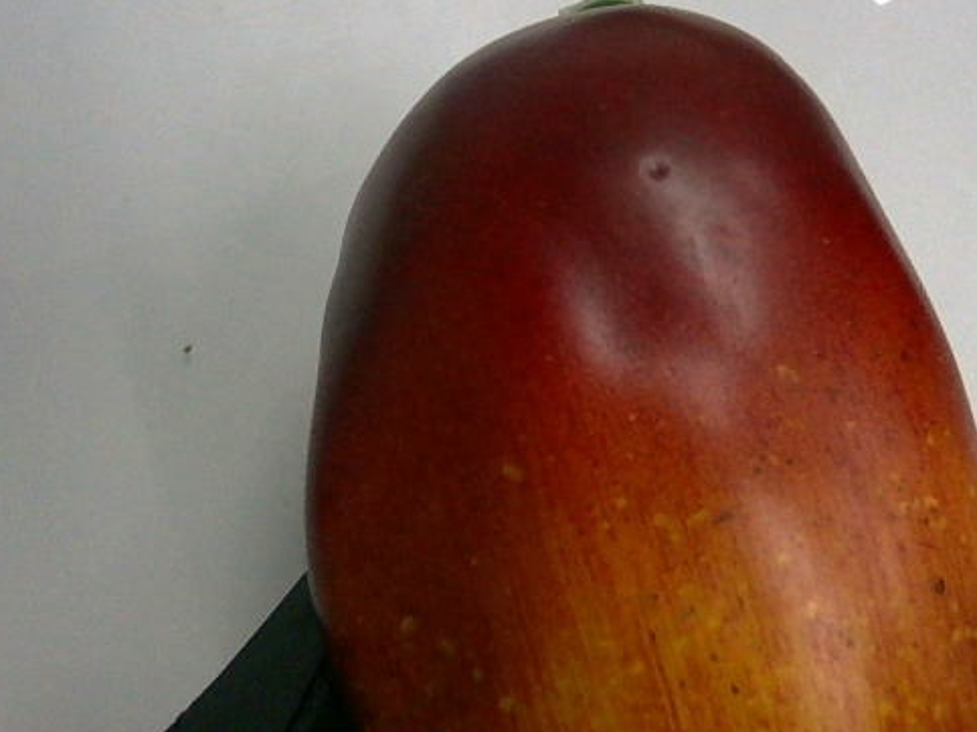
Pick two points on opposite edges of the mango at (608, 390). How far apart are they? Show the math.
Actual size ~ 5.6 cm
Edges: (320, 390), (961, 390)
Size in the image = 961 - 320 = 641 px
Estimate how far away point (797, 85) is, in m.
0.08
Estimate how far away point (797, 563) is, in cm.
6.0
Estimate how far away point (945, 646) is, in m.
0.06
